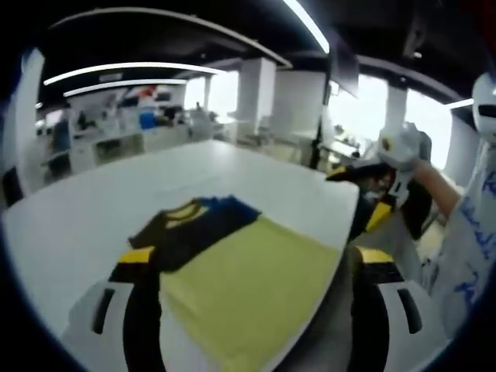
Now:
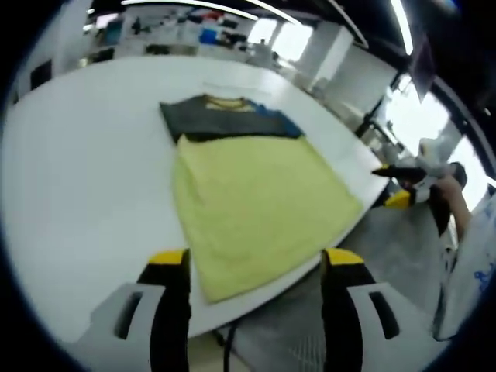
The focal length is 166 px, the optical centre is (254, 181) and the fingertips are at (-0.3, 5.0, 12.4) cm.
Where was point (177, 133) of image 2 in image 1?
[156, 274]
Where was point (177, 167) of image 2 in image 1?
[172, 306]
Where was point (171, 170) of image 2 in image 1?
[169, 312]
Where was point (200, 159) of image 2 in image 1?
[184, 289]
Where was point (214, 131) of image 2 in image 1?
[183, 256]
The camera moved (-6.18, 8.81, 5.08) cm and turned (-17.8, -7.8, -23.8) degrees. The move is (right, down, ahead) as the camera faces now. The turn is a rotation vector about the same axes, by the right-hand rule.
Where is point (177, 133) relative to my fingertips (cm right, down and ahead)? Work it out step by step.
Same point in image 1: (156, 274)
Lens distortion: too large to triangulate
Depth: about 25.1 cm
Right of the camera: about -13.1 cm
Down from the camera: about -8.1 cm
From the fingertips = (right, down, depth) - fingertips = (-13.1, -8.1, 25.1) - (-0.3, 5.0, 12.4) = (-12.8, -13.1, 12.7) cm
Between the fingers? no
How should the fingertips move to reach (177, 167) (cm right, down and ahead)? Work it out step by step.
Same point in image 1: (172, 306)
Lens distortion: too large to triangulate
Depth: about 21.4 cm
Right of the camera: about -10.7 cm
Down from the camera: about -1.9 cm
From the fingertips = (right, down, depth) - fingertips = (-10.7, -1.9, 21.4) - (-0.3, 5.0, 12.4) = (-10.4, -6.9, 9.0) cm
Between the fingers? no
